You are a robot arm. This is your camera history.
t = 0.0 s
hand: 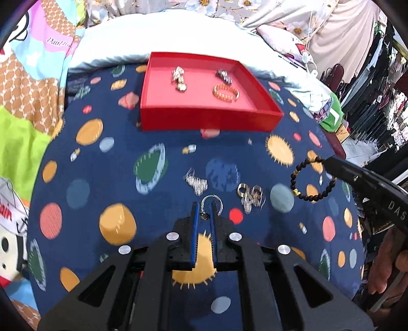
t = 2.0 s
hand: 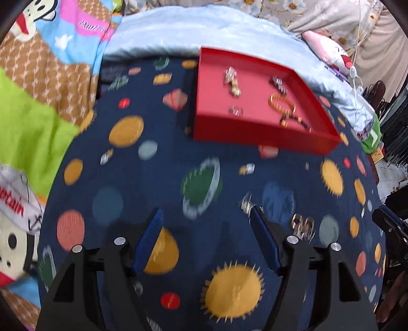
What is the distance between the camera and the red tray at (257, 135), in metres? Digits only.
0.191
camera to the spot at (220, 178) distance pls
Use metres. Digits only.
0.183
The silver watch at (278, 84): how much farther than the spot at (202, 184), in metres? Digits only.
0.127
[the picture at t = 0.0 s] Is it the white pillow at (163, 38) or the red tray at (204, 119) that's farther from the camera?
white pillow
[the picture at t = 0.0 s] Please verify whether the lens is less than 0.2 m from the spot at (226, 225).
Yes
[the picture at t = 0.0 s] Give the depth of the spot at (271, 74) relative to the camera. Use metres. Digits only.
0.453
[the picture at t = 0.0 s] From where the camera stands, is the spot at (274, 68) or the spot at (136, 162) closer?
spot at (136, 162)
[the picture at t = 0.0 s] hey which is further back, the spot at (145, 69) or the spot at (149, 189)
spot at (145, 69)
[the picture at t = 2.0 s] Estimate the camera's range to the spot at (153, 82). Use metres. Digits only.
0.266
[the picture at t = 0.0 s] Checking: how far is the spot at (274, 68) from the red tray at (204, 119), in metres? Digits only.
0.459
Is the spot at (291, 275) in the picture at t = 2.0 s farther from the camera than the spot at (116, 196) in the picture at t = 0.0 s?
No
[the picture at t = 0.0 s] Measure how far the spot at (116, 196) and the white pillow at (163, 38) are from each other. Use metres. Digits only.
0.517
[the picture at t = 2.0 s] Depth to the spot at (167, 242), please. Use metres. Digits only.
0.141
